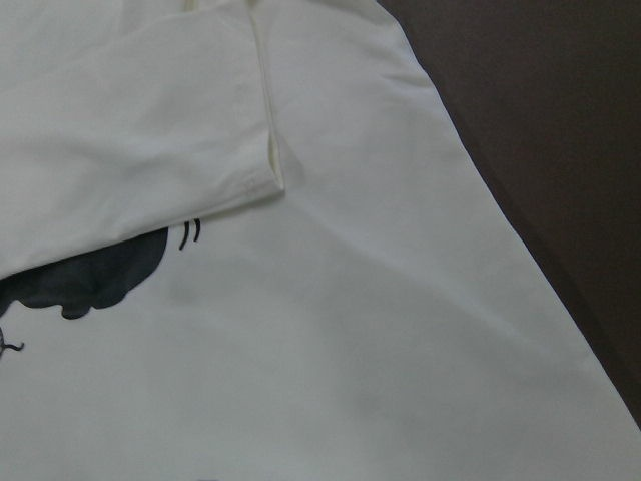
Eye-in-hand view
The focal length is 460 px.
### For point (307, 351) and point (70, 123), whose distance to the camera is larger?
point (70, 123)

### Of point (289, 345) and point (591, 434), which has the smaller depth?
point (591, 434)

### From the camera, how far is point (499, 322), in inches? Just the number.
8.6

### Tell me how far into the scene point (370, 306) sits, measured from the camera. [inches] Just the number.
9.4

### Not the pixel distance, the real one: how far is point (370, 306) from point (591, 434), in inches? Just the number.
4.5

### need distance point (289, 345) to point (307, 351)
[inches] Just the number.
0.4

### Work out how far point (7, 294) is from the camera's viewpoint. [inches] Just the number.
12.2

